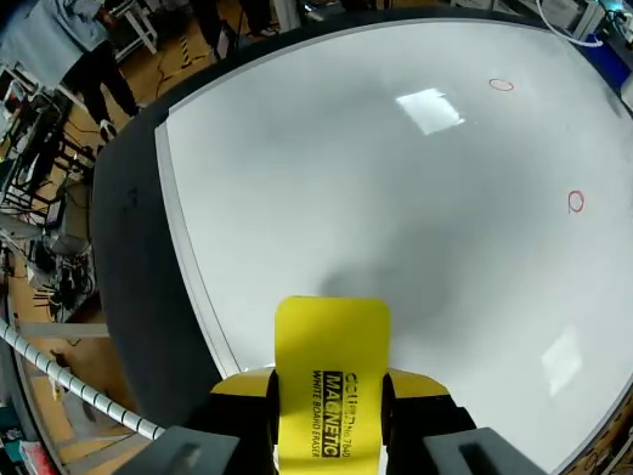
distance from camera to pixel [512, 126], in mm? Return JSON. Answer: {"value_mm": 186}
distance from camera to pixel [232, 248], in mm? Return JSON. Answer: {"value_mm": 189}
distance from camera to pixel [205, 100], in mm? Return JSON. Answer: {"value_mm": 244}
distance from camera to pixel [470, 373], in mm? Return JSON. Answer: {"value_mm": 140}
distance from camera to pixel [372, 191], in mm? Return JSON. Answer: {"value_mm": 186}
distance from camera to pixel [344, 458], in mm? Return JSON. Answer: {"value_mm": 76}
